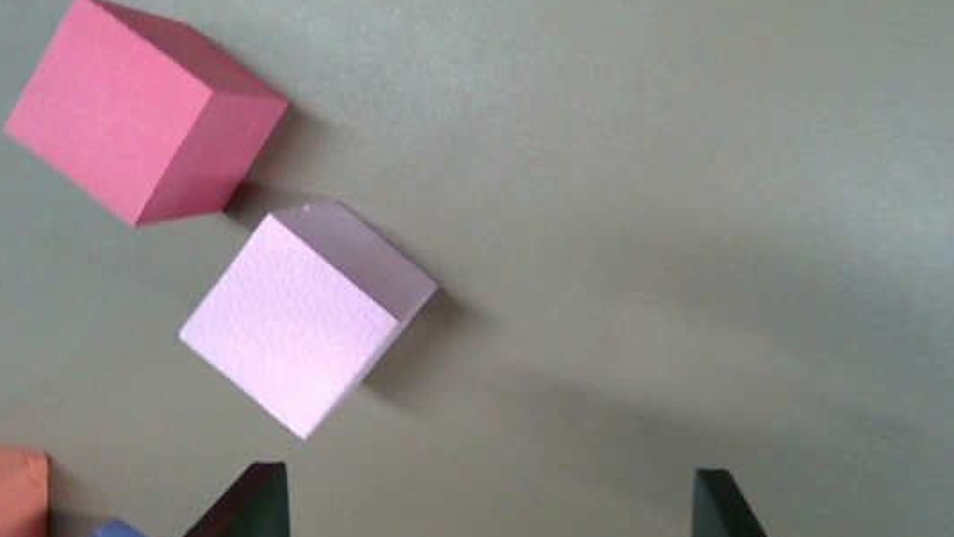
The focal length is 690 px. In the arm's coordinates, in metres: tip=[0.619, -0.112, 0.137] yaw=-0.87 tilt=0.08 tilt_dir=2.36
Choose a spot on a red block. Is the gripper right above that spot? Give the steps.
Red block: pixel (139, 107)
Going straight down, the gripper lands at: (536, 353)
Offset right in the image: about -0.134 m
Offset up in the image: about 0.104 m
Image right, in the arm's axes = (cos(yaw), sin(yaw)) = (cos(-0.87), sin(-0.87)) = (0.645, -0.764)
Image up, in the arm's axes = (-sin(yaw), cos(yaw)) = (0.764, 0.645)
Move = offset right * image right + offset up * image up = -0.134 * (0.645, -0.764) + 0.104 * (0.764, 0.645) = (-0.007, 0.169) m
Goal = tip + move = (0.619, -0.112) + (-0.007, 0.169) = (0.612, 0.057) m
Distance to move = sqrt((-0.007)^2 + 0.169^2) = 0.169 m
Lined up (within 0.02 m)? 0.169 >= 0.02, so no
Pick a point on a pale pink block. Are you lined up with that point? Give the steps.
Pale pink block: pixel (307, 318)
Going straight down, the gripper lands at: (536, 353)
Offset right in the image: about -0.077 m
Offset up in the image: about 0.028 m
Image right, in the arm's axes = (cos(yaw), sin(yaw)) = (cos(-0.87), sin(-0.87)) = (0.645, -0.764)
Image up, in the arm's axes = (-sin(yaw), cos(yaw)) = (0.764, 0.645)
Move = offset right * image right + offset up * image up = -0.077 * (0.645, -0.764) + 0.028 * (0.764, 0.645) = (-0.028, 0.077) m
Goal = tip + move = (0.619, -0.112) + (-0.028, 0.077) = (0.591, -0.035) m
Distance to move = sqrt((-0.028)^2 + 0.077^2) = 0.082 m
Lined up (within 0.02 m)? 0.082 >= 0.02, so no
